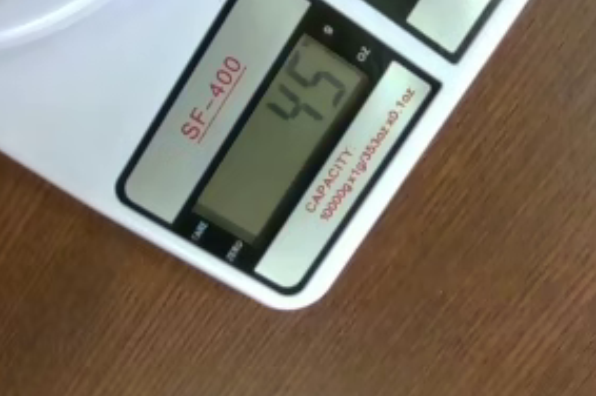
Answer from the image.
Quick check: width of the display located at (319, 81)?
Just about 1.9 cm.

